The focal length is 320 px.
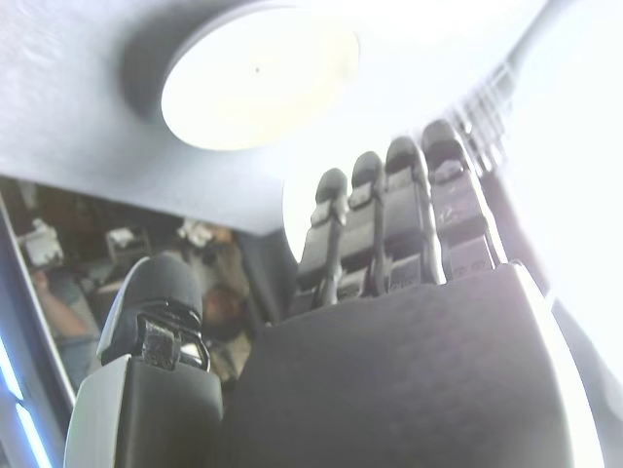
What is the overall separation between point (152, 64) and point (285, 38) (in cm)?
11.1

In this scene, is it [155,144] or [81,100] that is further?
[155,144]

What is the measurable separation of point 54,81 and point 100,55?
38 millimetres

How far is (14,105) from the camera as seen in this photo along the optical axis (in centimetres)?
21.7

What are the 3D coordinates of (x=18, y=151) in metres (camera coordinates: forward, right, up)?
(0.257, -0.259, 0.080)

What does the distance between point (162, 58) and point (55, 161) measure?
149mm

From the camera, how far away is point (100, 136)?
28.7 cm

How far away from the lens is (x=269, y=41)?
0.893 feet

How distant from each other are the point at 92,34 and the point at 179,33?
0.054 meters

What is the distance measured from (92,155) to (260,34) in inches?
7.69

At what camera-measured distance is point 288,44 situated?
0.940 ft

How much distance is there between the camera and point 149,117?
294mm

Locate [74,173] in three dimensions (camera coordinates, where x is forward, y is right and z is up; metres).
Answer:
(0.316, -0.258, 0.076)

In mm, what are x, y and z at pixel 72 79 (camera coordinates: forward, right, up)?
(220, -183, 119)

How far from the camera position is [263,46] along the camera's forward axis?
27.4cm

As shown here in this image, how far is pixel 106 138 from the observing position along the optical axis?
293 mm

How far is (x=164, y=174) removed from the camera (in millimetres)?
396

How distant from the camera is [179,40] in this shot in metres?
0.231
